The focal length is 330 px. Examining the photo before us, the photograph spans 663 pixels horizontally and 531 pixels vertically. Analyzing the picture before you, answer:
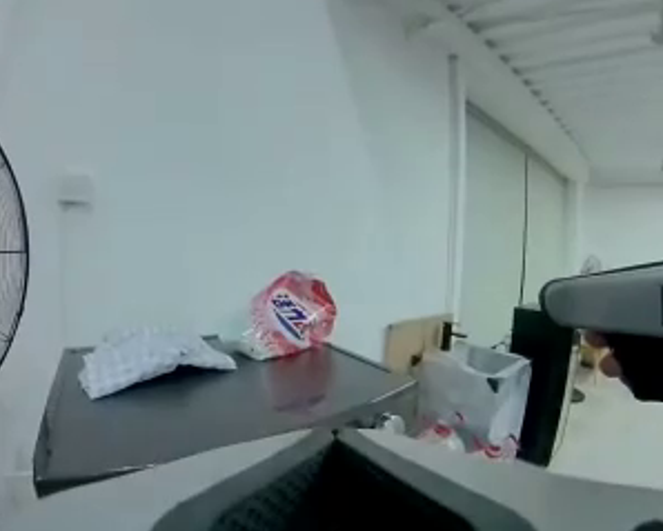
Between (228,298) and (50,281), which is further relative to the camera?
(228,298)

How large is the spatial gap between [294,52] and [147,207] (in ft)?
2.882

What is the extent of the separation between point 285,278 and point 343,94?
42.28 inches

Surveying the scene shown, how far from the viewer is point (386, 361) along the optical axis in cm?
172.1

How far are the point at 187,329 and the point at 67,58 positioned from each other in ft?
3.118

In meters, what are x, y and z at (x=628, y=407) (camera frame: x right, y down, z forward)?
(2.847, 1.362, 2.458)

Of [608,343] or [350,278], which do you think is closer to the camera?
[608,343]

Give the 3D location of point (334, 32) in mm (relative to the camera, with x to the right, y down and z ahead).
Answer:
(17, -1099, 1395)

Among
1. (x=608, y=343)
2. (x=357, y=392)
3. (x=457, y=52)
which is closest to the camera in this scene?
(x=608, y=343)

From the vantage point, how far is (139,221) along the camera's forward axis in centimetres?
95.6

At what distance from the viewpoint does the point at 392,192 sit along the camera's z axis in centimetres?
170.8

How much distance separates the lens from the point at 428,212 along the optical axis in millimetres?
1933

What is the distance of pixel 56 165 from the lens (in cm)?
78.9

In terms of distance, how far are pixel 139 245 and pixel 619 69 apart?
3.438 meters

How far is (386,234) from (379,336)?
1.733ft

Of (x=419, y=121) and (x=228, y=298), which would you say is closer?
(x=228, y=298)

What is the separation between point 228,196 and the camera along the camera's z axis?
1.141m

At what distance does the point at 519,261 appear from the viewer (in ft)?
10.950

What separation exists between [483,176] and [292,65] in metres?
2.044

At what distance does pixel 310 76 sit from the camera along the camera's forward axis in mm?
1327

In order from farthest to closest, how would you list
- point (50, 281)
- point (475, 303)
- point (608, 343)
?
point (475, 303)
point (50, 281)
point (608, 343)

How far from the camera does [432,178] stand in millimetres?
1949

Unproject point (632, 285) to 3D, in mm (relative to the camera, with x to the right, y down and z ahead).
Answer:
(146, 9, 131)
